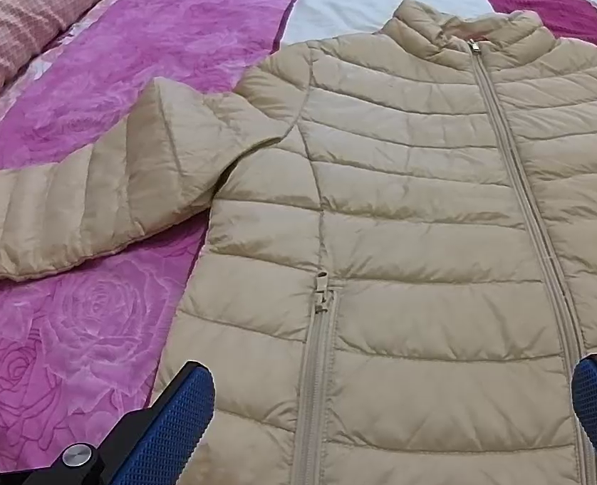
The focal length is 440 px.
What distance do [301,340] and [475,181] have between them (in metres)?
0.16

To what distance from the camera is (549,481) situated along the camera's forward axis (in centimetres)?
14.7

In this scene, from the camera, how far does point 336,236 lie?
0.26 meters

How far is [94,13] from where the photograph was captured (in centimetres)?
71.4

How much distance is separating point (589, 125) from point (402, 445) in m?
0.30

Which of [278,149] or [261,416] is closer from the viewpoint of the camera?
[261,416]

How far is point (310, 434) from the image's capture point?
18.8cm

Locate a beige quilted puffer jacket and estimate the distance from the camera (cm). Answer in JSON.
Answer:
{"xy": [434, 246], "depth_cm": 24.7}

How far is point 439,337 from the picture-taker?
20.8cm

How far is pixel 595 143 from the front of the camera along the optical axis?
280 mm

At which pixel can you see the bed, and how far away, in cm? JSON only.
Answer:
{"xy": [43, 360], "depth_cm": 25.3}

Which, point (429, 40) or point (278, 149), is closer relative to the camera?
point (278, 149)

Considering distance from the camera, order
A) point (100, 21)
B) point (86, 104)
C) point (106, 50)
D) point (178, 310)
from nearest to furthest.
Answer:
point (178, 310) < point (86, 104) < point (106, 50) < point (100, 21)

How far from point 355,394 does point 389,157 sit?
0.588ft

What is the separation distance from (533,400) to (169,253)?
0.24m

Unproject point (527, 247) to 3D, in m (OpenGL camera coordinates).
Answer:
(0.136, -0.003, -0.235)

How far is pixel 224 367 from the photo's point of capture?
0.22 metres

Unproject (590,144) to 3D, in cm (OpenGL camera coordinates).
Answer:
(22.7, 8.0, -28.1)

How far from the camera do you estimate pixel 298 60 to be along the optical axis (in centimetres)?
39.7
